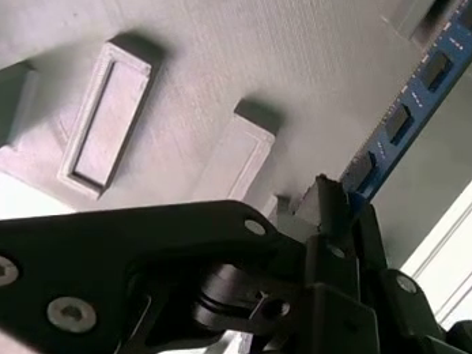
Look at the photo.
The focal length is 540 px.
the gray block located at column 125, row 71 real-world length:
0.06m
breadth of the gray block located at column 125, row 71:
0.02m
